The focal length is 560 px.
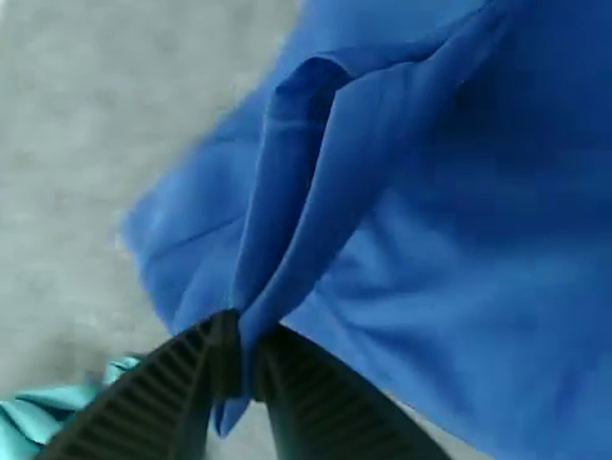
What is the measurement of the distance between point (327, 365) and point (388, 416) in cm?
2.0

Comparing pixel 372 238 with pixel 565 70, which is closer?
pixel 565 70

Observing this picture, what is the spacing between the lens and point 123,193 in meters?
0.309

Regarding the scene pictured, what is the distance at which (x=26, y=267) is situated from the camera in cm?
34.5

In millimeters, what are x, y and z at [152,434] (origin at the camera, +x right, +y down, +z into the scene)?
(-25, 33, 92)

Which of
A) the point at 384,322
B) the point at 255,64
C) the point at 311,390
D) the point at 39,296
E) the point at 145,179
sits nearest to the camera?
the point at 311,390

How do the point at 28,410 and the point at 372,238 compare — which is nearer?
the point at 372,238

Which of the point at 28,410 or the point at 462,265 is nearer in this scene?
the point at 462,265

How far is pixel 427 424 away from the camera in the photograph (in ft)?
0.718

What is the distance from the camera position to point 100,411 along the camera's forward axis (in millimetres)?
96

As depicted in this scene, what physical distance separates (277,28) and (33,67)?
0.175m

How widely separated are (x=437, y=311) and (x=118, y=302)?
0.600 ft

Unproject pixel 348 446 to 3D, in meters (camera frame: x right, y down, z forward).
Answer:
(0.007, 0.035, 0.091)

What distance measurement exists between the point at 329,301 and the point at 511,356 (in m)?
0.070

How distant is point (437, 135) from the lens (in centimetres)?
21.0

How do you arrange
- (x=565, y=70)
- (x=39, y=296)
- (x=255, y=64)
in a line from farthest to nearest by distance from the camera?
(x=39, y=296), (x=255, y=64), (x=565, y=70)

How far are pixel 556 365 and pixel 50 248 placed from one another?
0.915 feet

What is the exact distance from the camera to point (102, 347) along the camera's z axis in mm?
316

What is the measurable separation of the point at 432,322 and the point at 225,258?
94 millimetres

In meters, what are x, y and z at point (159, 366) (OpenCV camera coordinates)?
(-0.029, 0.027, 0.110)

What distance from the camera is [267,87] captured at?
0.862 feet

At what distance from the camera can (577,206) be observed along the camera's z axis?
0.195 meters

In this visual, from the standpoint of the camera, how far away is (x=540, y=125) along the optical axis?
0.200 metres
